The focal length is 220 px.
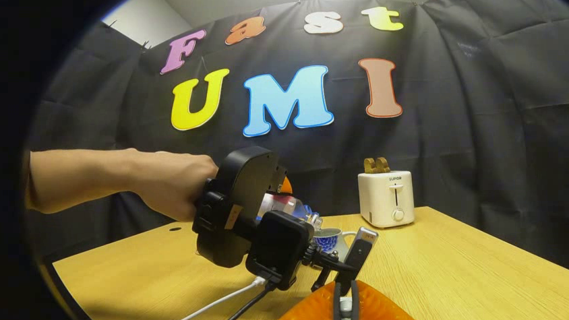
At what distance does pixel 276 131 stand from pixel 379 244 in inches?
23.73

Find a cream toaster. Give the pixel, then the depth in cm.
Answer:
[386, 198], 50.2 cm

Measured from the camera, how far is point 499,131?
0.450 metres

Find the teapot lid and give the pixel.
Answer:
[346, 306]

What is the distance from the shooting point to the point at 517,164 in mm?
376

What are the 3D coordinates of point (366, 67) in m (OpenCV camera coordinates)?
(0.316, -0.470, 0.802)

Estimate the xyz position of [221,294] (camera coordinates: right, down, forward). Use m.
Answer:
(-0.117, 0.226, 0.266)

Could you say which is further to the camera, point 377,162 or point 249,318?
point 377,162

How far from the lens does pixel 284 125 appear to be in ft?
2.726

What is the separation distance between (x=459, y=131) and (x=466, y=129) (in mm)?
30

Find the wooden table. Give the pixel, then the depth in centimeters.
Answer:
[484,279], 13.8 centimeters

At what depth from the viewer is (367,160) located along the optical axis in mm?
647

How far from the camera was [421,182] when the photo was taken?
2.301 feet

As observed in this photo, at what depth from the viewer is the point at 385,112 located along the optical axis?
766mm

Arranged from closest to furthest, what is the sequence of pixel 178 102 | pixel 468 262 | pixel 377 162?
pixel 468 262
pixel 377 162
pixel 178 102

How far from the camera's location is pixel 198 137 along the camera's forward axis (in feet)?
2.967

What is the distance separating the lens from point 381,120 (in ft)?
2.511

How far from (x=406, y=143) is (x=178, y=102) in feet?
3.486

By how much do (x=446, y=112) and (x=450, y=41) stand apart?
1.499 feet

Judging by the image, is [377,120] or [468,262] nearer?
[468,262]
